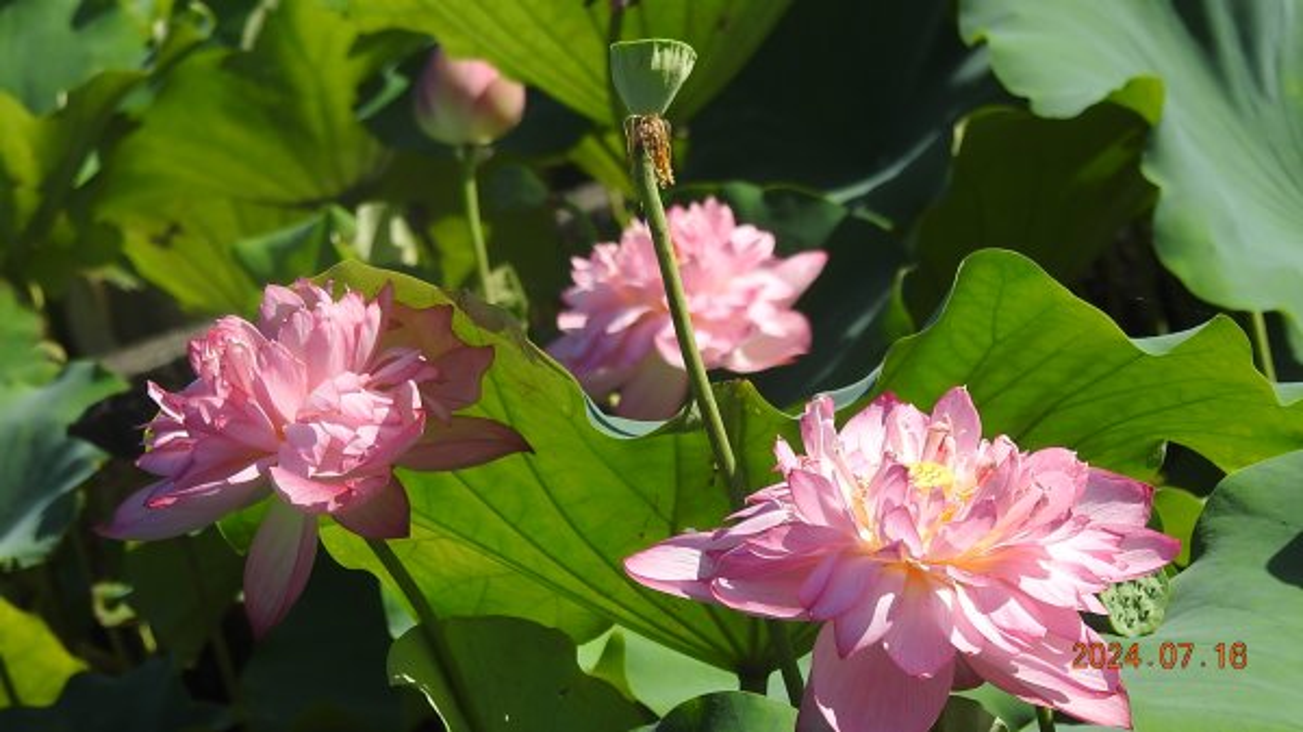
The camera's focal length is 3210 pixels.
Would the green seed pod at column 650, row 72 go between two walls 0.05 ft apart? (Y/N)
N

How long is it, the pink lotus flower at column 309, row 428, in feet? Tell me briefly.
My estimate is 0.7 ft.

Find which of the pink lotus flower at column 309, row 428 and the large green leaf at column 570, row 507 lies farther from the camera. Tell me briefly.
The large green leaf is further.

